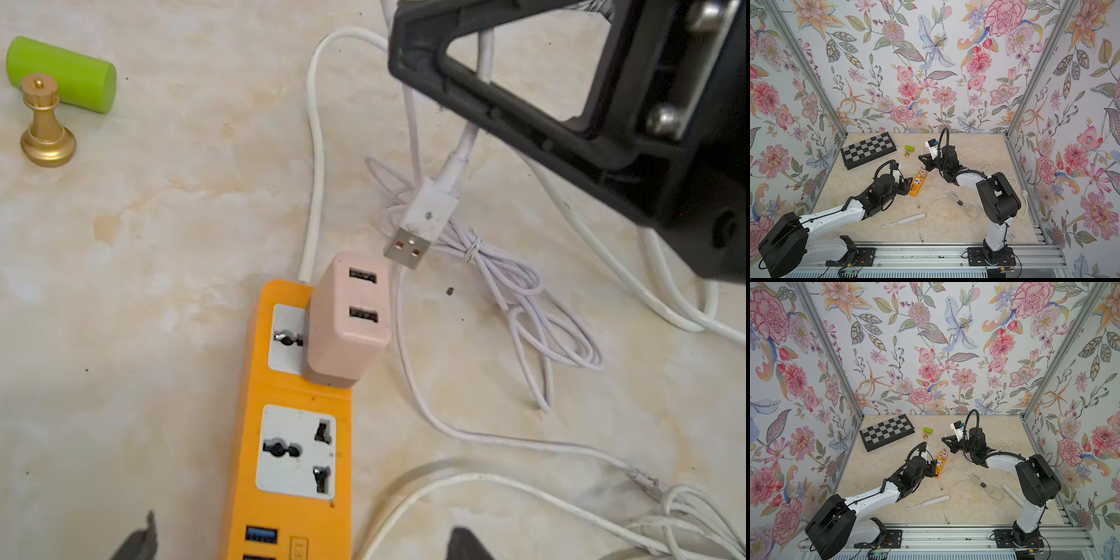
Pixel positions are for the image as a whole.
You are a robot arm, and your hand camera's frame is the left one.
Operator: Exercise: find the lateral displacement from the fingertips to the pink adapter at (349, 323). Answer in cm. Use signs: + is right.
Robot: 1.8
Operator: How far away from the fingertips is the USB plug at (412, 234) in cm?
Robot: 9.1
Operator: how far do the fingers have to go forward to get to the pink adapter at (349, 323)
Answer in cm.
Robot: 10.6
